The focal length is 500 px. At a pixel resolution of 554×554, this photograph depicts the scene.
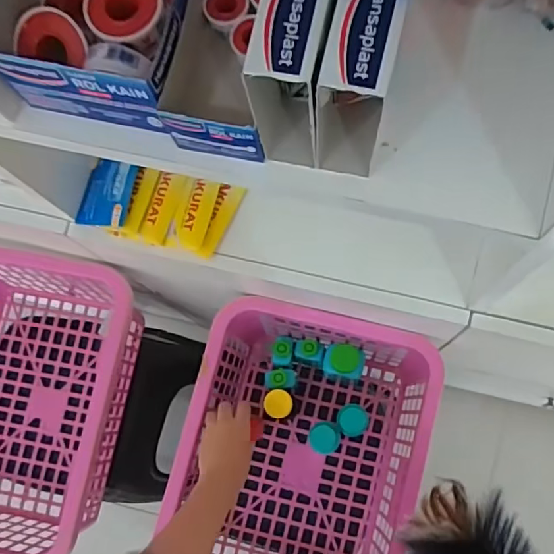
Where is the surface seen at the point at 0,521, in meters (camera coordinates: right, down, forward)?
(-0.415, 0.372, 0.750)

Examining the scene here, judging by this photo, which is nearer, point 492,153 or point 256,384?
point 492,153

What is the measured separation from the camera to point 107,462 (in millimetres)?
776

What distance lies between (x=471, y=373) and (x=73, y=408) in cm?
79.0

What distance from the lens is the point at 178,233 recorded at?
611 mm

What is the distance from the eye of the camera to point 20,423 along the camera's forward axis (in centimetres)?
82.9

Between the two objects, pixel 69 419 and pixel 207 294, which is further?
pixel 207 294

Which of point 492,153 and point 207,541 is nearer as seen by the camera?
point 492,153

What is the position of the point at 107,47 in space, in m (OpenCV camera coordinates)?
(-0.108, -0.145, 0.369)

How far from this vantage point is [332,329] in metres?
0.682

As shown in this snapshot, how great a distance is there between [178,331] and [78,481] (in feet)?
2.042

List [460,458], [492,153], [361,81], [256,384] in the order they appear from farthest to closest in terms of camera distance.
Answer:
[460,458] > [256,384] > [492,153] > [361,81]

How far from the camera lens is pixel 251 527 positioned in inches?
28.46

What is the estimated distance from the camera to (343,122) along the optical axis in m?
0.397

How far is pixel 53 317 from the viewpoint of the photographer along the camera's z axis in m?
0.874

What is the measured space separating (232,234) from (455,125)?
0.293m

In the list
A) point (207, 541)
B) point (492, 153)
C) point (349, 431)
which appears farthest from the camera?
point (349, 431)

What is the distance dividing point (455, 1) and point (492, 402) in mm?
1005

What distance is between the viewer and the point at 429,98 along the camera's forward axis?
40.1 centimetres

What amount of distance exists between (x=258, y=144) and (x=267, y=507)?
1.880 feet

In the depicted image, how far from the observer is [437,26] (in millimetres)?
400

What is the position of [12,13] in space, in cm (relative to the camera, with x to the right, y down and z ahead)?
(-18.4, -18.1, 41.2)

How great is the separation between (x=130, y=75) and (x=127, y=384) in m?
0.561
